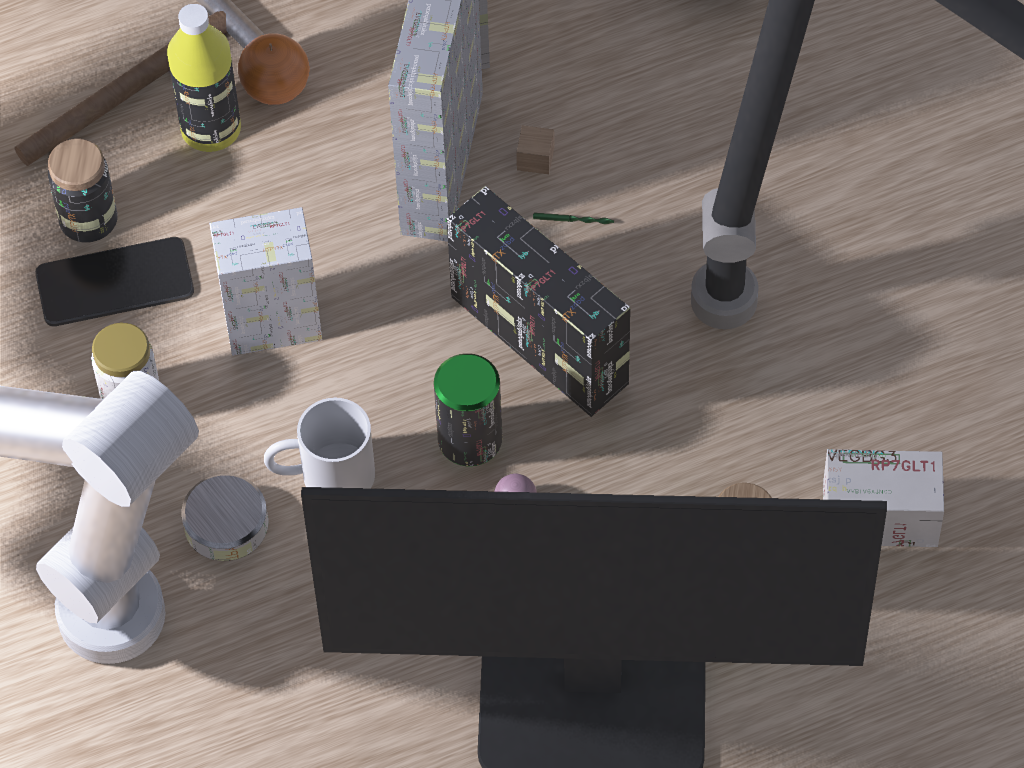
Where along the depth axis is the monitor at x=593, y=604, counting from the camera, in metres? Leave out the unit. 3.33
Where along the depth axis is the box at x=895, y=484, counting from the camera, in metres? Leave out the unit. 3.55
Where along the depth axis is the bottle at x=203, y=82, counting from the camera, in metres? Leave out the unit. 3.74
Where along the depth axis is the spot at pixel x=266, y=427, counting from the camera, in metres? Leave out the unit. 3.68
Where along the depth axis is the spot at pixel x=279, y=550, counting from the camera, in metres? Leave out the unit. 3.61
Where along the depth axis is the mug at x=330, y=446, counting from the camera, in metres? Leave out the unit. 3.66
